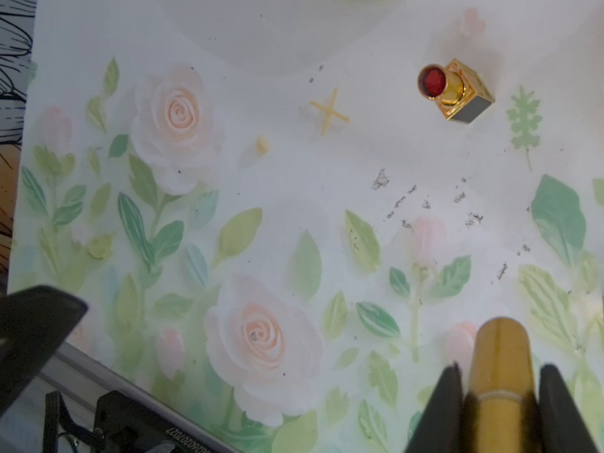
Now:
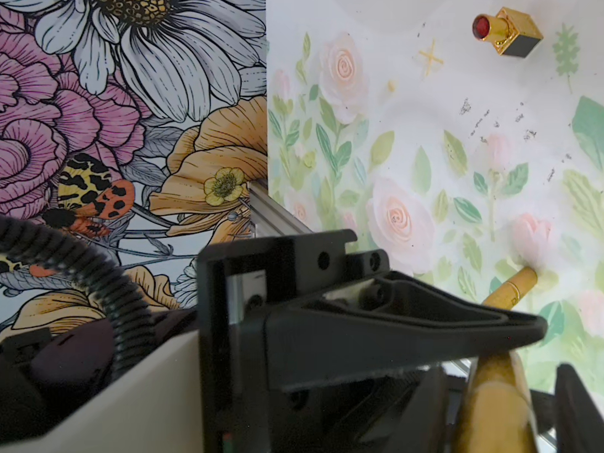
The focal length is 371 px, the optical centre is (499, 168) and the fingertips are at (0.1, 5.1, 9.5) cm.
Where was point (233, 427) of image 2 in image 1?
out of view
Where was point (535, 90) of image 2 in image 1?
[482, 164]
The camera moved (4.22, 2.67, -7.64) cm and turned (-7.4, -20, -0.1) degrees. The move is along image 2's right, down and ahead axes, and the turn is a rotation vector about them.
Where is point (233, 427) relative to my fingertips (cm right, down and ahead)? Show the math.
Same point in image 1: out of view, so can't triangulate
Depth by eye ≈ 10.9 cm
Right of the camera ≈ -7.8 cm
Down from the camera ≈ 7.1 cm
From the fingertips = (right, down, depth) − fingertips = (-7.8, 7.1, 10.9) − (0.1, 5.1, 9.5) = (-7.9, 2.0, 1.4) cm
Would the fingertips close on that exact spot? no
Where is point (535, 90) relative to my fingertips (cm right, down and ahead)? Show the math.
Same point in image 1: (482, 164)
Lens distortion: small
Corrected for the turn = (482, 164) rotated by (7.4, 20, 0.1) degrees = (616, 114)
Parallax in x = 616 − 535 = 81 px
Pixels from centre = 616 − 499 = 117 px
Depth = (focal length × move right − pixels from centre × move ahead) ÷ parallax = (371 × 4.22 − 117 × (-7.64)) ÷ 81 = (1565.62 − (-893.88)) ÷ 81 = 2459.5 ÷ 81 = 30.4 cm
Right of the camera ≈ 3.0 cm
Down from the camera ≈ -6.0 cm
From the fingertips = (right, down, depth) − fingertips = (3.0, -6.0, 30.4) − (0.1, 5.1, 9.5) = (2.9, -11.1, 20.9) cm
Would the fingertips close on that exact spot? no
